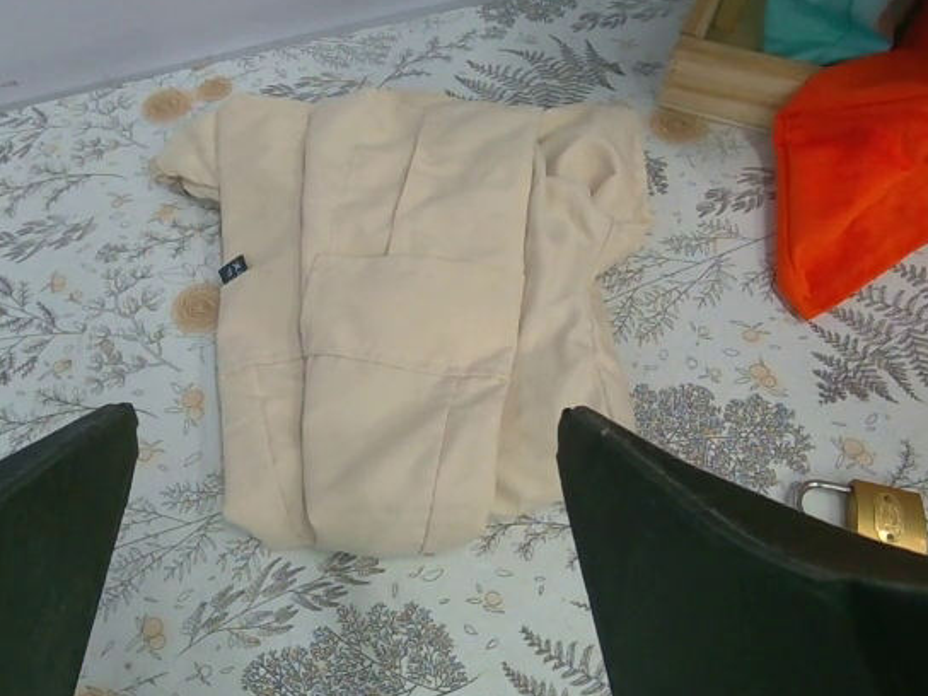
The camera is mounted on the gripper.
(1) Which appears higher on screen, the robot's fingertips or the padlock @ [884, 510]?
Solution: The robot's fingertips.
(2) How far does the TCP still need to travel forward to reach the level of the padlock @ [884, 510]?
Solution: Approx. 80 mm.
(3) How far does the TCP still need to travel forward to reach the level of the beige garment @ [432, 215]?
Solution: Approx. 241 mm.
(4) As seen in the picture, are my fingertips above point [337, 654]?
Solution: Yes.
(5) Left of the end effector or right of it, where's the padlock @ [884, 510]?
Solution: Right.
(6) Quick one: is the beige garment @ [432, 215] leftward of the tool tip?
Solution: No.
